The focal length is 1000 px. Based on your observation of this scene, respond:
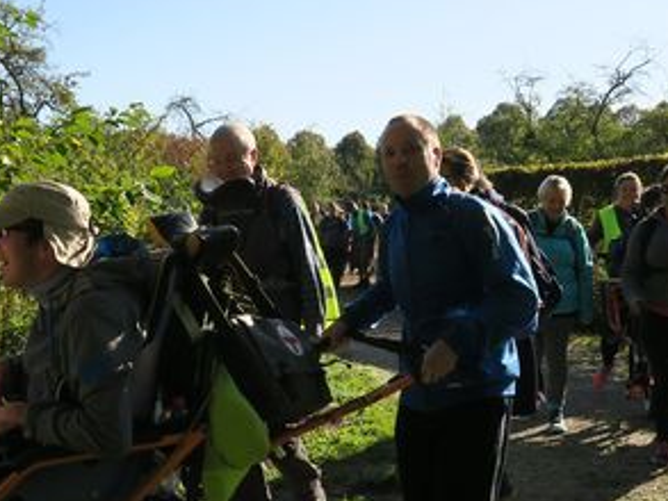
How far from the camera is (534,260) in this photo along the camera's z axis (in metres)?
5.66

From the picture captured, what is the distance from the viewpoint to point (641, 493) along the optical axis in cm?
641

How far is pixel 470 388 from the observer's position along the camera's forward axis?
352cm

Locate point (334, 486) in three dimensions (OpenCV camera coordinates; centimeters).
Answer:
(0, 160, 670)

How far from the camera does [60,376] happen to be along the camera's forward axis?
330 cm

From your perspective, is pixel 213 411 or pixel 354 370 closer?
pixel 213 411

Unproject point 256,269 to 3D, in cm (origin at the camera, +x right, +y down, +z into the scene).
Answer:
(-40, 10, 517)

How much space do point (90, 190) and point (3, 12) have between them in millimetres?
1470

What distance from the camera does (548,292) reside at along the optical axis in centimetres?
589

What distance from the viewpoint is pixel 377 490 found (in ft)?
21.6

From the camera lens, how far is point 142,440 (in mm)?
3352

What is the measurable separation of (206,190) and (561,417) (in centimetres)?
439

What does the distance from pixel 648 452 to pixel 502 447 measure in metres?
4.19

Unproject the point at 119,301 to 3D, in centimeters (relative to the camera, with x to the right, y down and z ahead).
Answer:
(-70, 17, 324)

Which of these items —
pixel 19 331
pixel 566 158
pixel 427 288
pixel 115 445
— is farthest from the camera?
pixel 566 158

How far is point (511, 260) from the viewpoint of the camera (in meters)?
3.51

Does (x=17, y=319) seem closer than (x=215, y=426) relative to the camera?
No

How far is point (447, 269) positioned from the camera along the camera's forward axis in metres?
3.63

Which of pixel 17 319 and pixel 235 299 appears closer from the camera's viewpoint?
pixel 235 299

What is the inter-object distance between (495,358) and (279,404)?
786mm

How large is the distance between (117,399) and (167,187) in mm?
4694

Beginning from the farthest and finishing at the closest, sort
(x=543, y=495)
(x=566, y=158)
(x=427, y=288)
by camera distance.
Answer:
(x=566, y=158) > (x=543, y=495) > (x=427, y=288)

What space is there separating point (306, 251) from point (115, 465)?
2.07m
